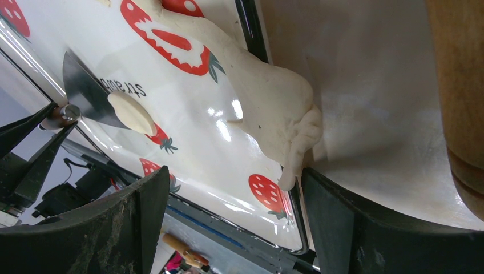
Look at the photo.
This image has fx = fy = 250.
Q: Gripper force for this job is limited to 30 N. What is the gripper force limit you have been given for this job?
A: The gripper force limit is 30 N.
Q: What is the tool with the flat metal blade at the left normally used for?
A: Cutting or scraping
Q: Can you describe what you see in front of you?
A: A long piece of pale dough lies across a white board decorated with red strawberries, with a small separate piece next to a metal blade on the left. My dark gripper fingers are at the bottom, close to one end of the long piece. Another gripper seems to be holding the blade, and a rounded brown object is at the right edge.
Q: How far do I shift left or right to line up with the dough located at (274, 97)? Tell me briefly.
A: Best guess: 1.5 cm to the right.
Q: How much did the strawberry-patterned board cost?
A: Can't tell from the photo.
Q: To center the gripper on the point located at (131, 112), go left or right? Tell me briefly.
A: left
